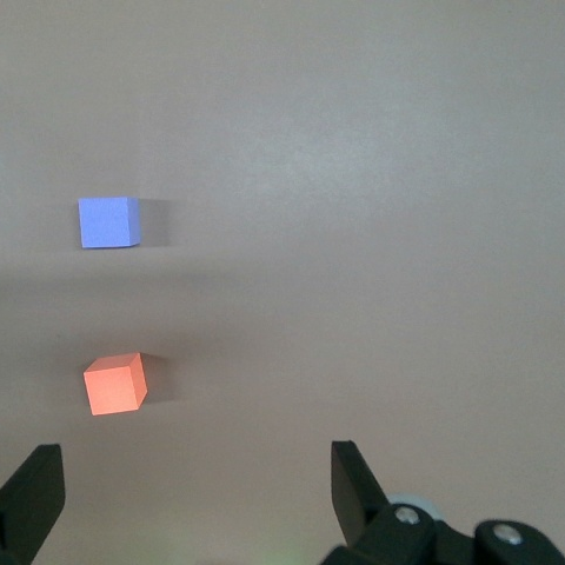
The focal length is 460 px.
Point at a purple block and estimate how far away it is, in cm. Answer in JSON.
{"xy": [107, 223], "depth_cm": 55.4}
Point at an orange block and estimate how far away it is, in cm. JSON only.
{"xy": [114, 384], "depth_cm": 59.0}
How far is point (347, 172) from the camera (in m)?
0.59
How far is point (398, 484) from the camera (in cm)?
66.6
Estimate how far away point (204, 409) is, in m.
0.66
